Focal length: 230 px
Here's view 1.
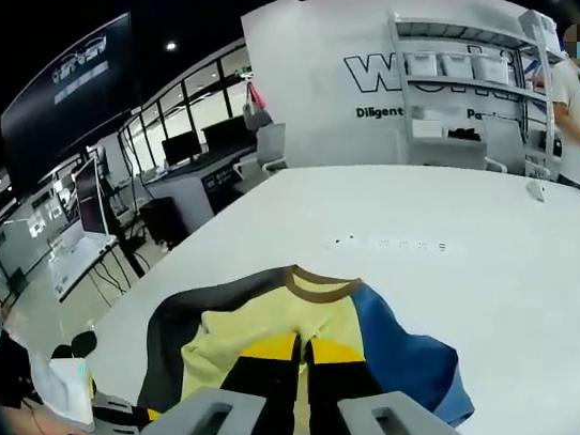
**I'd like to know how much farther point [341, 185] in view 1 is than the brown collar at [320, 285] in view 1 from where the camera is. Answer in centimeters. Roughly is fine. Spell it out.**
Forty-one centimetres

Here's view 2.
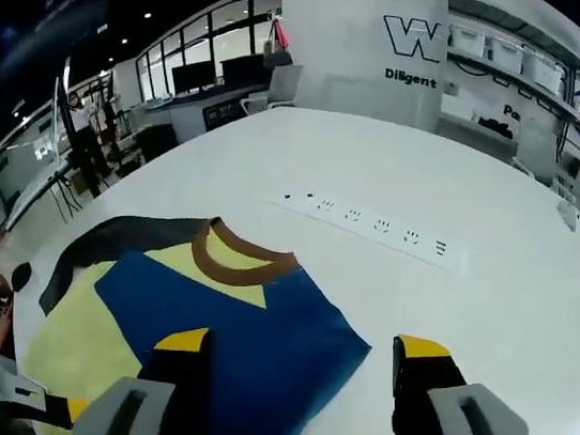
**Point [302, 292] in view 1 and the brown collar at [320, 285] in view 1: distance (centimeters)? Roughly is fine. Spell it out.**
Three centimetres

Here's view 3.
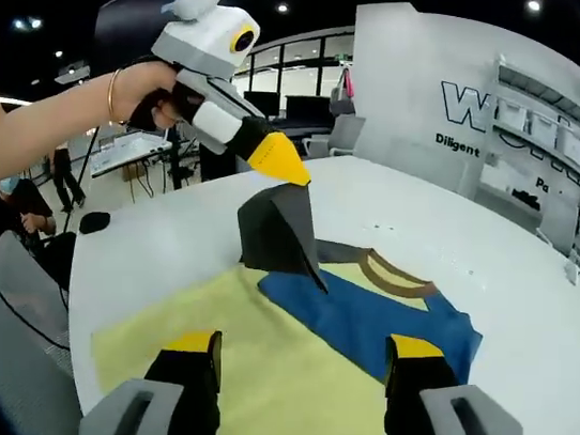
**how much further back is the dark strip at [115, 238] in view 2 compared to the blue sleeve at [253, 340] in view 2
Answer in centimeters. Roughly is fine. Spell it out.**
Eleven centimetres

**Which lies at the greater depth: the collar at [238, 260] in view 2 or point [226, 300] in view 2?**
The collar at [238, 260] in view 2

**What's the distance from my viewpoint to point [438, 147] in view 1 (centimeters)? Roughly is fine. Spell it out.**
One hundred sixty-nine centimetres

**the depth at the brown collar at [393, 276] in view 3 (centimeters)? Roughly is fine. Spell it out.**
Thirty-two centimetres

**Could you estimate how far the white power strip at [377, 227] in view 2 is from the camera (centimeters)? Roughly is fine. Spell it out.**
Twenty-eight centimetres

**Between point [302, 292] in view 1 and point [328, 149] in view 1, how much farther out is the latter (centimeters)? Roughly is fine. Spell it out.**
Seventy-eight centimetres

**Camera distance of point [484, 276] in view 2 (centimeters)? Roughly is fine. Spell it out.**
Twenty centimetres

